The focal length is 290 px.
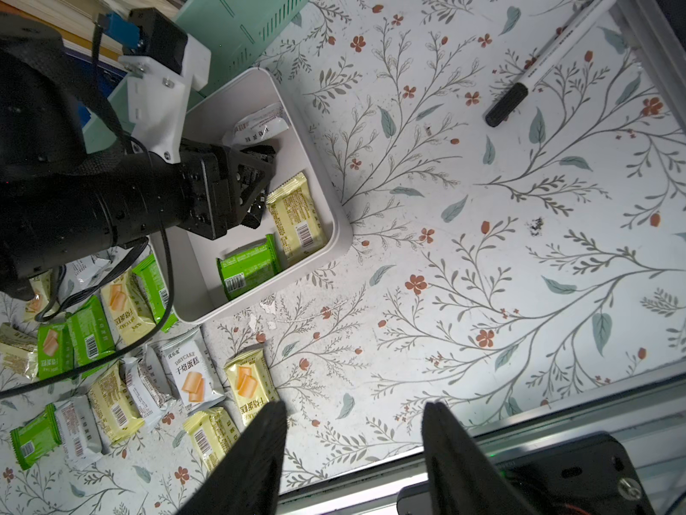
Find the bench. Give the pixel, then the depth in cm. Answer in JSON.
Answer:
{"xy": [493, 267], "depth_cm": 26.7}

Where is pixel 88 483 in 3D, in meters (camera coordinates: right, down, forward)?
(-0.325, 0.271, 0.391)

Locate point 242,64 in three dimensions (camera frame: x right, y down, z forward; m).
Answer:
(-0.118, -0.212, 0.343)

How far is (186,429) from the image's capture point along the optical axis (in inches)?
13.28

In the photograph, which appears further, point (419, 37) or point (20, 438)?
point (20, 438)

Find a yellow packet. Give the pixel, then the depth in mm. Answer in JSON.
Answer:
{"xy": [296, 218], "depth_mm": 306}

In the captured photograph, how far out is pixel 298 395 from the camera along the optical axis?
0.317m

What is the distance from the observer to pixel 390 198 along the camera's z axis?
11.69 inches

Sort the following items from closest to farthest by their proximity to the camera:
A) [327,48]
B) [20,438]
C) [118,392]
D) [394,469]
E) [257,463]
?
1. [257,463]
2. [394,469]
3. [327,48]
4. [118,392]
5. [20,438]

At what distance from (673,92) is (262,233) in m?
0.402

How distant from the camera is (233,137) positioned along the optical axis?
32.7cm

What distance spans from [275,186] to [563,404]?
347 millimetres

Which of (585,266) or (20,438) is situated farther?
(20,438)

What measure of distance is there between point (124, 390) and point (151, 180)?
276 mm

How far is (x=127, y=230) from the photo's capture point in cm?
21.3

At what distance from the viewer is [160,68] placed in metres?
0.215

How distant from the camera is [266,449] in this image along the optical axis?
7.7 cm

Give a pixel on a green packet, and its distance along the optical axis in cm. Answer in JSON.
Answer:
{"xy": [247, 267], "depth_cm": 31.9}

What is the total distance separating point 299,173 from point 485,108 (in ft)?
0.654

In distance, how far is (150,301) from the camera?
35.6cm

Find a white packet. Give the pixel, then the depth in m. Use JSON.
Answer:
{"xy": [258, 127], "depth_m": 0.309}
